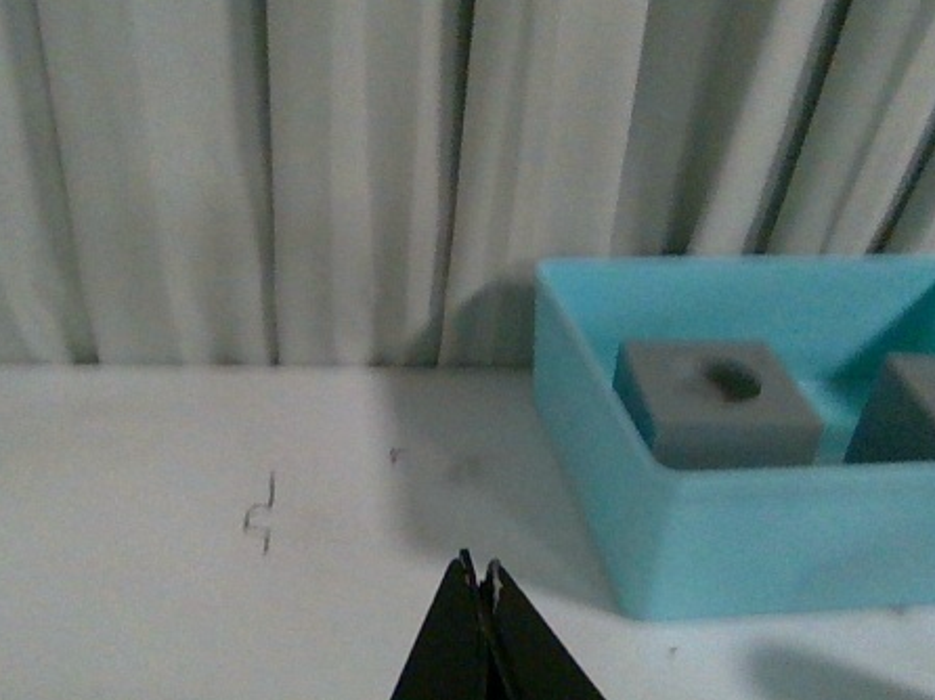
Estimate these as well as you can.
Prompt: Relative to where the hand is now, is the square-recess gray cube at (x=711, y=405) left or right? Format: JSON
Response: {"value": "right"}

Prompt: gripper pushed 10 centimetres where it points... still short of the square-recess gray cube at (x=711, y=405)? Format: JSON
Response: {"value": true}

